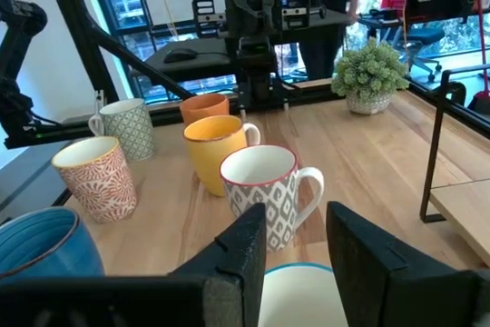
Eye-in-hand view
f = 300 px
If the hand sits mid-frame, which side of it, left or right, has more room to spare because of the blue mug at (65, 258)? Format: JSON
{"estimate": "right"}
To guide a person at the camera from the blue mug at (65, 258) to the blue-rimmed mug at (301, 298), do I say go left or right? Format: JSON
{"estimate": "right"}
